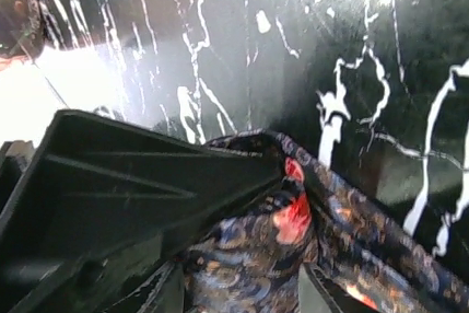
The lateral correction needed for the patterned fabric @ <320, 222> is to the right.
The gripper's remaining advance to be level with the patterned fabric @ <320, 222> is 0.6 inches.
